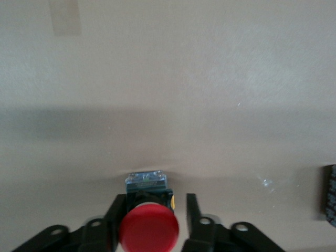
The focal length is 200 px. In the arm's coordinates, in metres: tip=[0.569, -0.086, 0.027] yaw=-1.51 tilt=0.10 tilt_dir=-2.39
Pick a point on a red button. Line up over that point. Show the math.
Red button: pixel (149, 227)
Going straight down, the gripper lands at: (156, 204)
Gap right in the picture ≈ -0.005 m
Gap up in the picture ≈ 0.004 m
Picture right, in the arm's axes = (cos(yaw), sin(yaw)) = (cos(-1.51), sin(-1.51)) = (0.061, -0.998)
Picture up, in the arm's axes = (-sin(yaw), cos(yaw)) = (0.998, 0.061)
Move = gap right × picture right + gap up × picture up = -0.005 × (0.061, -0.998) + 0.004 × (0.998, 0.061) = (0.004, 0.005) m
New position = tip + move = (0.569, -0.086) + (0.004, 0.005) = (0.573, -0.081) m
Distance to move = √(0.004² + 0.005²) = 0.006 m
Lined up before moving (within 0.02 m)? 0.006 < 0.02, so yes
